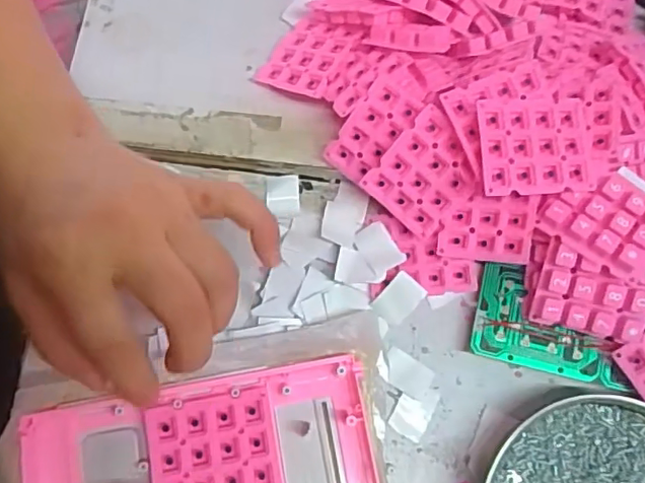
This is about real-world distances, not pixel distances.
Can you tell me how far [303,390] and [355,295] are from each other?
0.229 feet

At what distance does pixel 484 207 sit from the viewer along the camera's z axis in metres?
0.323

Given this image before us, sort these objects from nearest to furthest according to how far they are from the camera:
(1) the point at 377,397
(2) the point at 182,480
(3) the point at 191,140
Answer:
(2) the point at 182,480, (1) the point at 377,397, (3) the point at 191,140

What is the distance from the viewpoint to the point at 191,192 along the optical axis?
0.259 m

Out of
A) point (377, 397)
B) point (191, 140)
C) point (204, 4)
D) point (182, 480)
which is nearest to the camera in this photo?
point (182, 480)

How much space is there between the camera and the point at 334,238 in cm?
34.5

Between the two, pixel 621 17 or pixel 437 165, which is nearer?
pixel 437 165

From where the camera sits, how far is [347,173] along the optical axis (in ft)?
1.130

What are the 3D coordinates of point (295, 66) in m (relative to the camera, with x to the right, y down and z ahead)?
(-0.016, -0.107, 0.355)

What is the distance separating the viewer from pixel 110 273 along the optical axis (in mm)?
230

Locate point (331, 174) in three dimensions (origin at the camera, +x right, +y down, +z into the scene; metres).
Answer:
(0.005, -0.042, 0.359)

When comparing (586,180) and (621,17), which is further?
(621,17)

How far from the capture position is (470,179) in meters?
0.319

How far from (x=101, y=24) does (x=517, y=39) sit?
0.847ft

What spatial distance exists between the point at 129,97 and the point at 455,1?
0.663 feet

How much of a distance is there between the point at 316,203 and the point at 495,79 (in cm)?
12.4

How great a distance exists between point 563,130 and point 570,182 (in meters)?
0.028

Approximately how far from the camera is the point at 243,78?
1.205 feet

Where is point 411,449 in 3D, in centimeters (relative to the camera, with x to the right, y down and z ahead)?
(4.9, 11.5, 32.2)

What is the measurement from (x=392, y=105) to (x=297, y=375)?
0.513 feet

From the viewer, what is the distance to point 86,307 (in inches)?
9.04

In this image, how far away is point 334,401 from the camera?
296mm
